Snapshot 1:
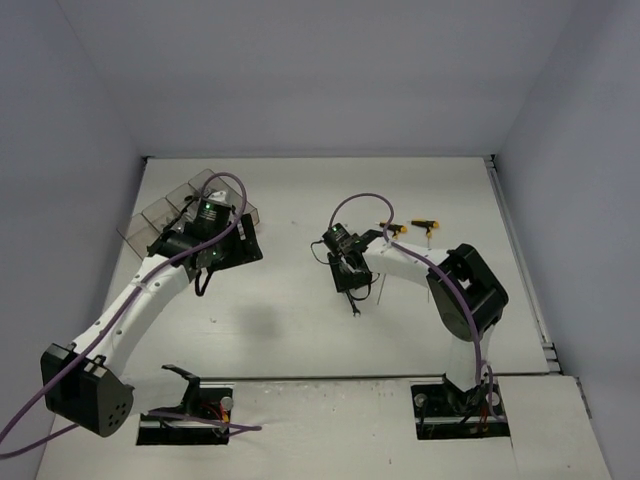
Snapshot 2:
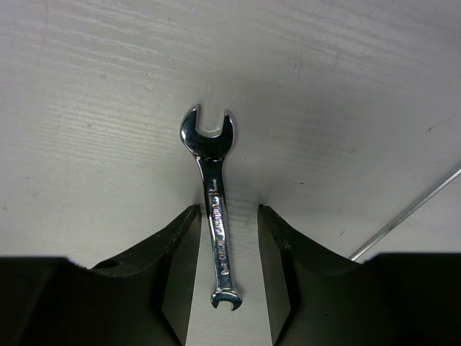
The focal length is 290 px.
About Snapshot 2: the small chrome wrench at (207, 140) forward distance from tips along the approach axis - 0.5 inches
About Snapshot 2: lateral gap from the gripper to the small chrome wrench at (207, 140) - left: 0.4 inches
